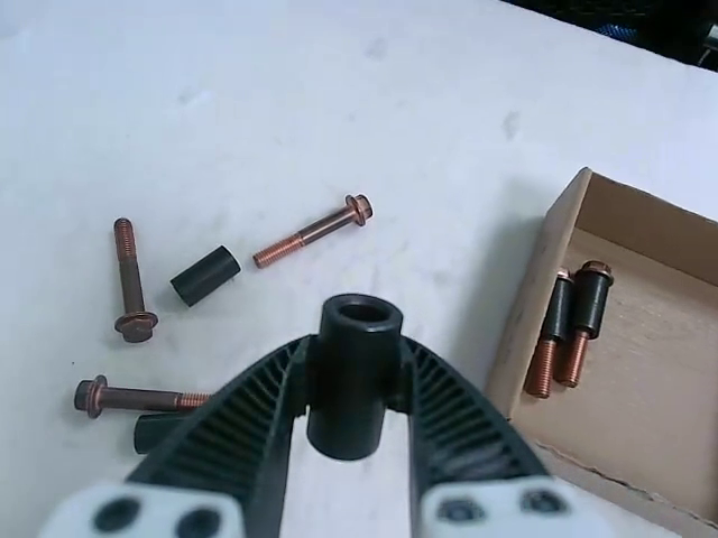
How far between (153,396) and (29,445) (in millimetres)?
62

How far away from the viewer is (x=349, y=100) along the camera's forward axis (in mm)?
375

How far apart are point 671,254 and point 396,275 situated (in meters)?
0.179

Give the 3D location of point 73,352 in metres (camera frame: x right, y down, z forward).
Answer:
(-0.157, 0.044, 0.270)

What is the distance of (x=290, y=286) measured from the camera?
0.297m

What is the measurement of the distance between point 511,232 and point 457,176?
0.177ft

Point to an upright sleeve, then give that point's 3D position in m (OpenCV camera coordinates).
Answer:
[357,405], at (-0.003, 0.034, 0.128)

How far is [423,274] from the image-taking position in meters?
0.308

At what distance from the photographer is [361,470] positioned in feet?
0.834

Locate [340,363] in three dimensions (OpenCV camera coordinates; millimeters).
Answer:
(-7, 23, 125)

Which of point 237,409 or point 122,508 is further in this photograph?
point 237,409

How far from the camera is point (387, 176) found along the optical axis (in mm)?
344

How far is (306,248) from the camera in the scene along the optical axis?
0.310 metres

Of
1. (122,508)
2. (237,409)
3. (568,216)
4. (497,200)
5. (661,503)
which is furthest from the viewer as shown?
(497,200)

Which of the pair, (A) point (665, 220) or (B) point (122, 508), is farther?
(A) point (665, 220)

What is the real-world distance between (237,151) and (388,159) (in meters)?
0.103

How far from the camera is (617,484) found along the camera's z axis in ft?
0.761

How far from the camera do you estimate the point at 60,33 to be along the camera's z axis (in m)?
0.382
